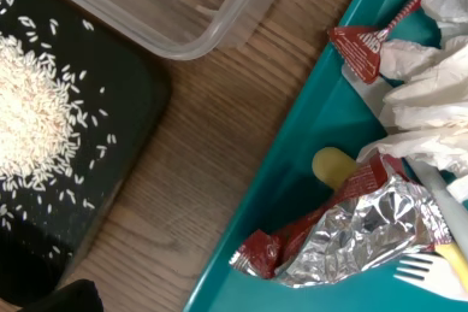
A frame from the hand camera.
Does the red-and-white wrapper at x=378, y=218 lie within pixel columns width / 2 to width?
yes

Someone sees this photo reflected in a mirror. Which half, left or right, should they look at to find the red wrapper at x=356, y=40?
left

